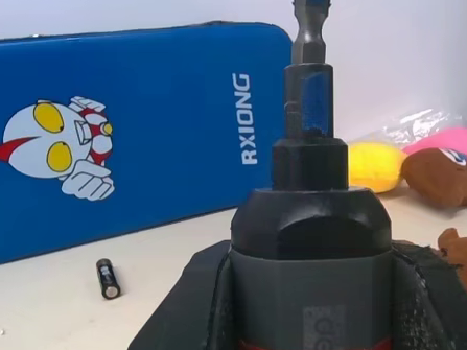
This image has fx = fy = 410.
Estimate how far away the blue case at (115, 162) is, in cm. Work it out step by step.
Real span ≈ 19.1 cm
Edge pixels: (105, 33), (121, 233)
Span in the image = √((121 - 105)² + (233 - 33)²) = 201 px
Distance from the camera = focal length · real span / span in the image = 410 · 19.1 / 201 = 39.0 cm
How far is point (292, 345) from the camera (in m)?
0.08
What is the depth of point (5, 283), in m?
0.35
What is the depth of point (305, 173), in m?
0.09
